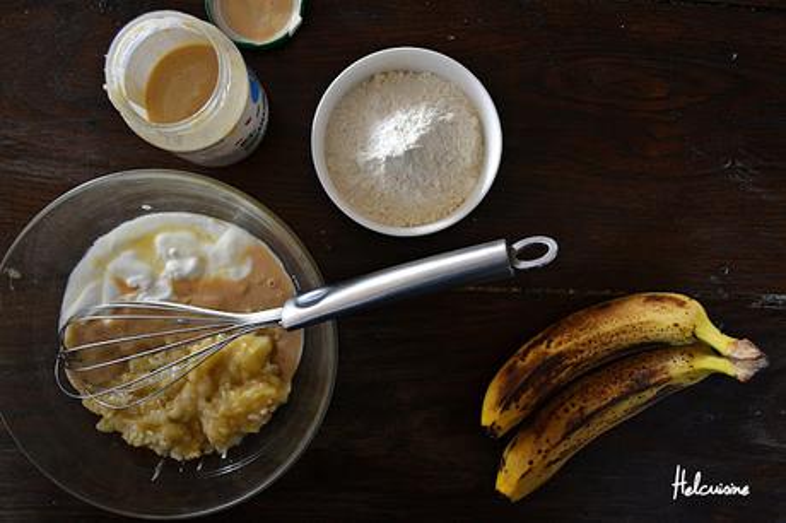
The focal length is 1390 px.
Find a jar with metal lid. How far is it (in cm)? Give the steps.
Position in the image: (219, 110)
Opposite edges: (118, 33), (255, 147)
Span in pixels = sqrt((255 - 118)^2 + (147 - 33)^2) = 178 px
Real span: about 9.6 cm
Depth = focal length * real span / span in pixels = 1390 * 9.6 / 178 = 75.0 cm
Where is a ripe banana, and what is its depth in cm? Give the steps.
Position in the image: (597, 347)
Opposite edges: (484, 399), (703, 310)
Span in pixels = sqrt((703 - 484)^2 + (399 - 310)^2) = 236 px
Real span: about 13.3 cm
Depth = focal length * real span / span in pixels = 1390 * 13.3 / 236 = 78.3 cm
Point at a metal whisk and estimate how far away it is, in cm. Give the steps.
Position in the image: (219, 329)
Opposite edges: (55, 370), (554, 243)
Span in pixels = sqrt((554 - 55)^2 + (370 - 243)^2) = 515 px
Real span: about 28.2 cm
Depth = focal length * real span / span in pixels = 1390 * 28.2 / 515 = 76.1 cm
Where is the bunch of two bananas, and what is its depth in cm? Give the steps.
Position in the image: (609, 388)
Opposite edges: (489, 433), (711, 323)
Span in pixels = sqrt((711 - 489)^2 + (433 - 323)^2) = 248 px
Real span: about 14.0 cm
Depth = focal length * real span / span in pixels = 1390 * 14.0 / 248 = 78.5 cm
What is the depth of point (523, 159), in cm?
81.2
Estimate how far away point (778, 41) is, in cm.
82.0
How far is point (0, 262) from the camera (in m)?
0.795
